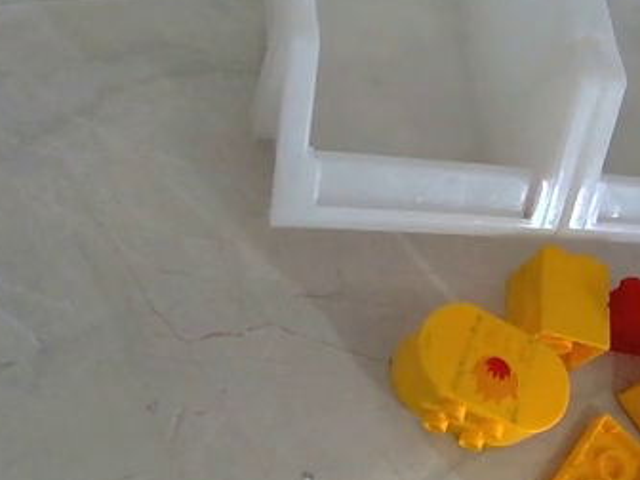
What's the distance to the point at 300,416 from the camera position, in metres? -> The point at 300,416 sits about 0.275 m away.
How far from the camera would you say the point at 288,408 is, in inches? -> The depth is 10.9 in.
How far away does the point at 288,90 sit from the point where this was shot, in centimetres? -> I'd say 25.8 cm.
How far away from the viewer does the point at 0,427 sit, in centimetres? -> It's about 24.9 cm away.
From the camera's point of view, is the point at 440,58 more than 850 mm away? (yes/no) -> No
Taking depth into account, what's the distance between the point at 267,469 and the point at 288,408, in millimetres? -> Roughly 24 mm in a straight line.
